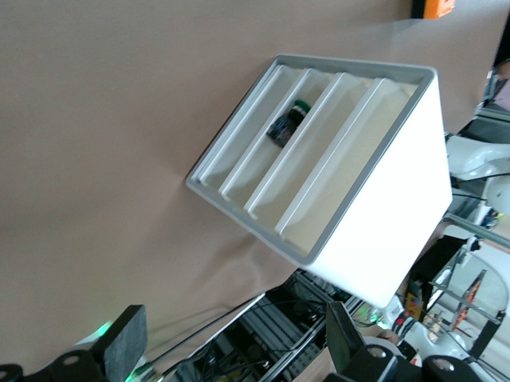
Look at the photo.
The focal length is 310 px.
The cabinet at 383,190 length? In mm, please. 428
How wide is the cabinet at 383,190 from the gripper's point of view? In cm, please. 28.7
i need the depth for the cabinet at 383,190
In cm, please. 38.4
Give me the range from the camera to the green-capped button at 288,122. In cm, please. 48.6
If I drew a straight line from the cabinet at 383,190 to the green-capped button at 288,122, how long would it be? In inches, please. 7.3
